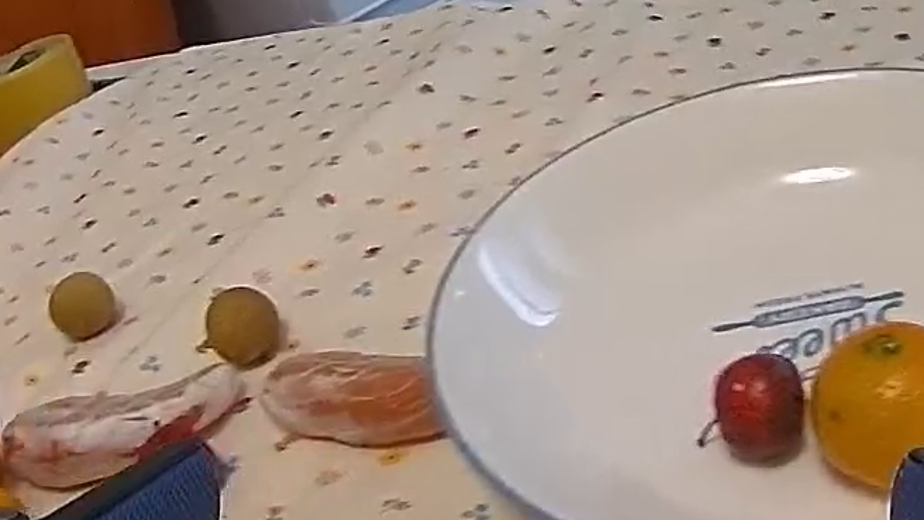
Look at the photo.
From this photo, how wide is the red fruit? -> roughly 2 cm
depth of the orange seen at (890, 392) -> roughly 22 cm
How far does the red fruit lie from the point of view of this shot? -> roughly 24 cm
